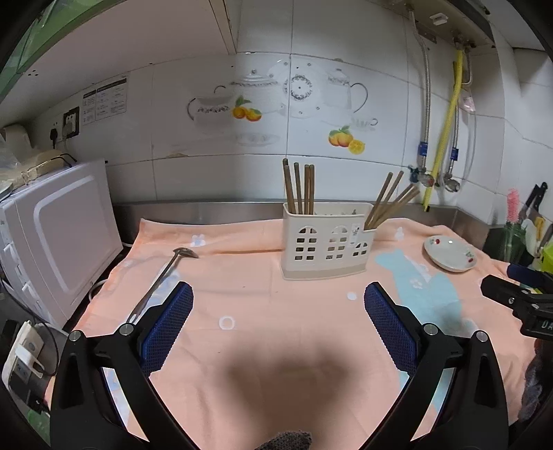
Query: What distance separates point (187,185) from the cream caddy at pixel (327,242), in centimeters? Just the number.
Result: 34.9
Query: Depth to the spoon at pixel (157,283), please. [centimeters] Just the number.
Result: 34.7
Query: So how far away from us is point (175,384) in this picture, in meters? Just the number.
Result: 0.192
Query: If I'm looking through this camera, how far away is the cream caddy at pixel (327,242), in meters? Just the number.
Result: 0.388
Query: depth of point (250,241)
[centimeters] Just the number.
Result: 48.9
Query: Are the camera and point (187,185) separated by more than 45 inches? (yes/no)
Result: no
